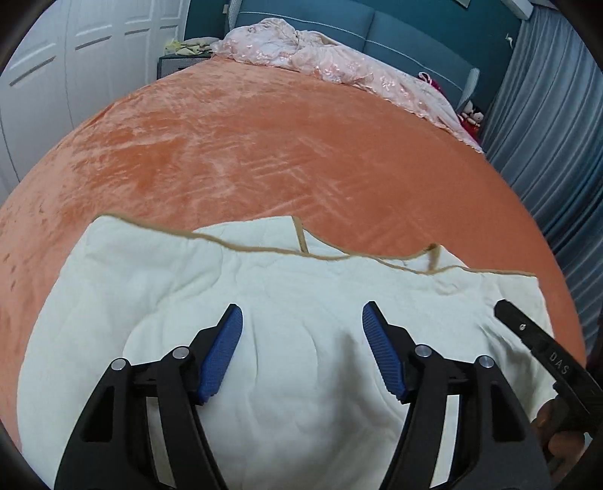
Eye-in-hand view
The camera depth at the spot at pixel (204,343) is 8.1cm.
Seen from the camera, the spot at pixel (403,185) lies at a depth of 39.1cm.
For the spot at pixel (121,297) versus the spot at pixel (411,161), the deeper object is the spot at pixel (411,161).
